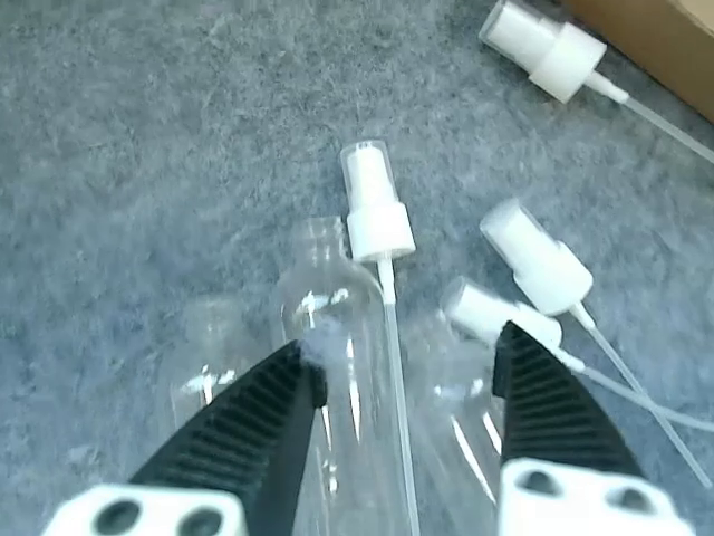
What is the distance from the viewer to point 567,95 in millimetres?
185

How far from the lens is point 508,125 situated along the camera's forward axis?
19.6cm

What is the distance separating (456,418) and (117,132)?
17.0 centimetres

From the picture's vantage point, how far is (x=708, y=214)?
197 mm

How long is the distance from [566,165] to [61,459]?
9.12 inches

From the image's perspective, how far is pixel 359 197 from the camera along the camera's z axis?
17.9 cm

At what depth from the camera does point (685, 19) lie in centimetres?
15.9

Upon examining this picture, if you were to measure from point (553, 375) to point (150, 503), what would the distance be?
0.262 ft

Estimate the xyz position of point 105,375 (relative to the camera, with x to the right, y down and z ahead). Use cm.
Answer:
(-10.0, 4.3, 20.2)

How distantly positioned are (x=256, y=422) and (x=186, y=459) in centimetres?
1.6

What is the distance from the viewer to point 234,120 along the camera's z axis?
0.197 meters

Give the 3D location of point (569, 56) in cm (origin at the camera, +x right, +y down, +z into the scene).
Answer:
(7.4, -7.3, 17.5)

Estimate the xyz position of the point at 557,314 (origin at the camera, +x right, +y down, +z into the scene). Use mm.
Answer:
(79, 18, 198)

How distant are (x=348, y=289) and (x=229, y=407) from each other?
0.096 meters

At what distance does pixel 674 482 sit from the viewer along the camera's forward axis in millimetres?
201

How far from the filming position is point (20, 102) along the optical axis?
0.198 m

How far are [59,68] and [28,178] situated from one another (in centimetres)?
4.5

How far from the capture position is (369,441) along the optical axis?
19.3 cm
